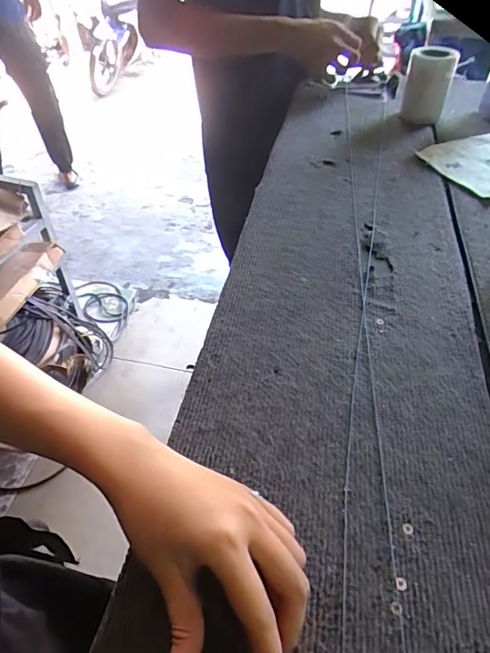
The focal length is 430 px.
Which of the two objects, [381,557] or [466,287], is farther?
[466,287]

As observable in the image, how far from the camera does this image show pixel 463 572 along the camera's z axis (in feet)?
0.882

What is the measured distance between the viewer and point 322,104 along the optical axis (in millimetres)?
801

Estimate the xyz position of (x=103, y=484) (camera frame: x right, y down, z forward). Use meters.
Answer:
(-0.086, 0.096, 0.265)

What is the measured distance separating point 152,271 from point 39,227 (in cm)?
86.1

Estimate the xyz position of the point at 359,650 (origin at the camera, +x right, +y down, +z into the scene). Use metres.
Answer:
(0.065, 0.182, 0.245)

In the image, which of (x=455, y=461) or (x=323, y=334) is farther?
(x=323, y=334)

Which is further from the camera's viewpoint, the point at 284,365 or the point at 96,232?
the point at 96,232

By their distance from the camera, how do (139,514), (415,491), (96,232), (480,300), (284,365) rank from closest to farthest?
1. (139,514)
2. (415,491)
3. (284,365)
4. (480,300)
5. (96,232)

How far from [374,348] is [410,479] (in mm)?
125

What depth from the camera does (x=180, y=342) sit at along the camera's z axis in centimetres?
174.4

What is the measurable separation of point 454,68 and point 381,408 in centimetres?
61.9

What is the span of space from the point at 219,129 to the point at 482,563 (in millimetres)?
1043

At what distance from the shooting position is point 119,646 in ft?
0.823

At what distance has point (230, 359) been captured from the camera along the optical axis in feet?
1.293

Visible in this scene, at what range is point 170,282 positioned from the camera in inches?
81.10

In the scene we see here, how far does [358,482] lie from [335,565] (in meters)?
0.059

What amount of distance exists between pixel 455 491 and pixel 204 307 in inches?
62.73

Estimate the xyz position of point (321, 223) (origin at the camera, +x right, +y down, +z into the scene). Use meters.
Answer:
(0.097, -0.130, 0.547)

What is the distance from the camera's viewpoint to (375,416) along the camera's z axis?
0.347 m

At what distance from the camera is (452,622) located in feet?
0.826

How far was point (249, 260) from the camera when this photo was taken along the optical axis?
49.5 centimetres

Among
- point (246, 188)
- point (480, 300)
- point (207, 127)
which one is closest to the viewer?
point (480, 300)
